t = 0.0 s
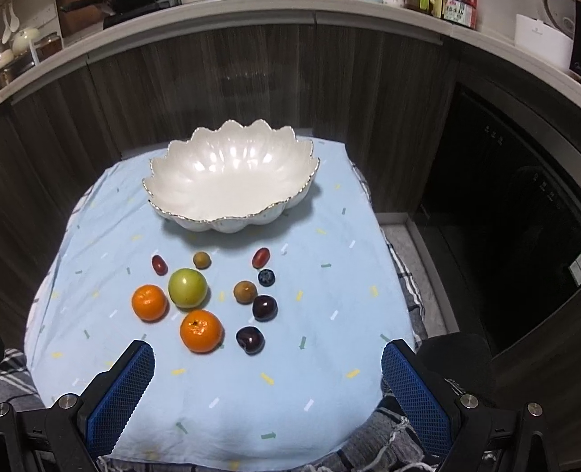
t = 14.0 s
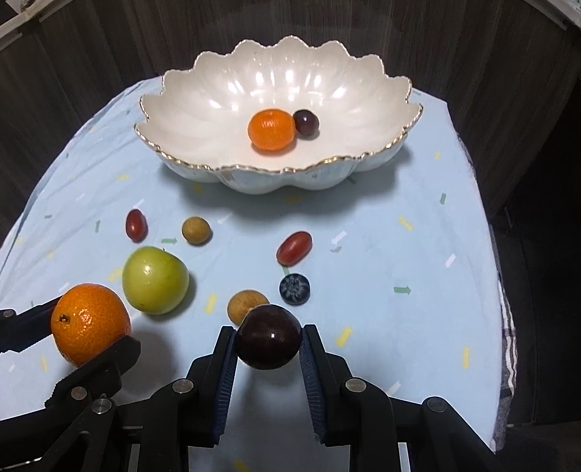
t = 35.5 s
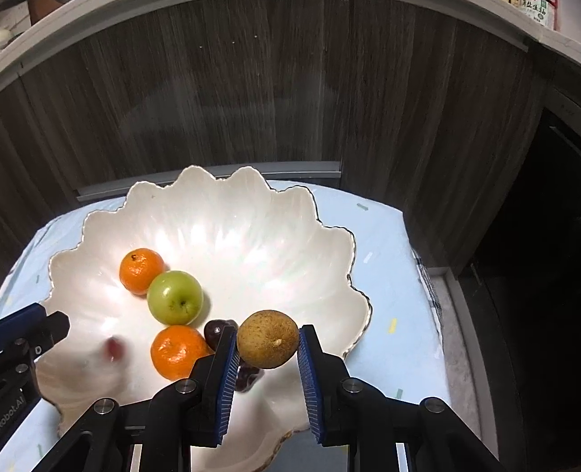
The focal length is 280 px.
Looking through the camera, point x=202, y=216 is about 28.3 centimeters away.
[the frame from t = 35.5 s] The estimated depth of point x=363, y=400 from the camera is 6.4 centimeters.
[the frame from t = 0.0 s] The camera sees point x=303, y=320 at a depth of 31.3 centimeters.
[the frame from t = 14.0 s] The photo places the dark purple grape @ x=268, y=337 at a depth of 10.4 centimeters.
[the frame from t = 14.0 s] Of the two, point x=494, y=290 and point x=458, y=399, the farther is point x=494, y=290.
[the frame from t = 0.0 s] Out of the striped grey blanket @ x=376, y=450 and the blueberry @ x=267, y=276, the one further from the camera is the blueberry.
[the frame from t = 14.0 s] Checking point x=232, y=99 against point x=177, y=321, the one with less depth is point x=177, y=321.
